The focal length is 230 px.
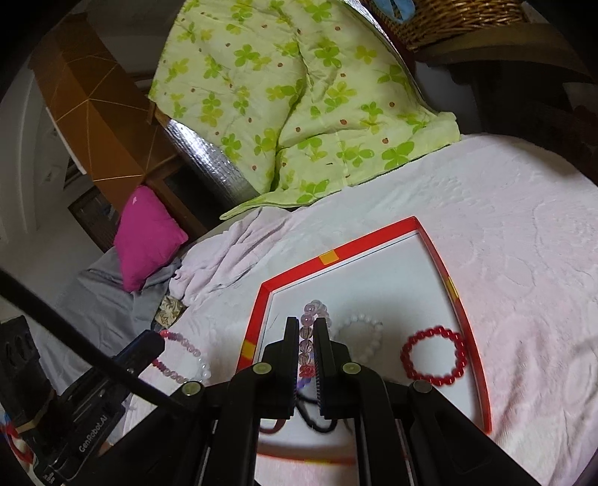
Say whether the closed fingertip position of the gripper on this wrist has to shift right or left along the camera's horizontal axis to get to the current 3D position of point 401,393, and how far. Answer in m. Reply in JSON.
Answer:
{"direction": "right", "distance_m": 0.034}

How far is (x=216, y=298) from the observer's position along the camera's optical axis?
0.563 metres

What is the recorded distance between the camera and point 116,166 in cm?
73.7

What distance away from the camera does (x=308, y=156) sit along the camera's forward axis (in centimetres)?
70.1

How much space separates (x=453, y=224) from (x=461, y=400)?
0.751 ft

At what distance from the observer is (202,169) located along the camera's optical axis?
96.2cm

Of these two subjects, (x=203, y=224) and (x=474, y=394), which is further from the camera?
(x=203, y=224)

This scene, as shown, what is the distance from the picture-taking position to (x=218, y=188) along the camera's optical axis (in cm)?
102.7

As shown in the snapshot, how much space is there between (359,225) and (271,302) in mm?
204

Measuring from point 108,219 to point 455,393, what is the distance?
5.119 meters

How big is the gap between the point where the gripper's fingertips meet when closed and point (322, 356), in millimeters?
42

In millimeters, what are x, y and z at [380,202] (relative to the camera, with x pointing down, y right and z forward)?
(-118, 148, 414)

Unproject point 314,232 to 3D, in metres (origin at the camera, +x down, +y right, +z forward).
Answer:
(-0.065, 0.024, 0.482)

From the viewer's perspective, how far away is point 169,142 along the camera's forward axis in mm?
904

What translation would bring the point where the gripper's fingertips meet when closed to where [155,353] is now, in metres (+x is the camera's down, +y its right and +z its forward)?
(0.034, -0.116, 0.013)

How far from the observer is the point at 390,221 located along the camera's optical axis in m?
0.355

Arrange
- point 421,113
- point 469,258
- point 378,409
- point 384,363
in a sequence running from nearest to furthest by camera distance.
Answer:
point 378,409 < point 384,363 < point 469,258 < point 421,113

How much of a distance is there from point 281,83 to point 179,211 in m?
0.664

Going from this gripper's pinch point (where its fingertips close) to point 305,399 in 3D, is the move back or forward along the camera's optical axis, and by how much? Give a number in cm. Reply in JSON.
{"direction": "forward", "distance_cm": 8.6}

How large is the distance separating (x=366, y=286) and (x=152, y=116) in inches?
49.70

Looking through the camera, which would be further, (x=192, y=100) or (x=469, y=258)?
(x=192, y=100)

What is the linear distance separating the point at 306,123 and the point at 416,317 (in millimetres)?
697

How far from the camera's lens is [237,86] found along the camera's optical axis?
0.622 metres

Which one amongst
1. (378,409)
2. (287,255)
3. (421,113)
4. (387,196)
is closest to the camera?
(378,409)

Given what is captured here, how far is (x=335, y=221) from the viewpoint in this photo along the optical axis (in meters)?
0.461

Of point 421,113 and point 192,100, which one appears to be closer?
point 421,113

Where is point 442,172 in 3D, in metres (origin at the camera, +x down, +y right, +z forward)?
(-0.176, 0.270, 0.361)
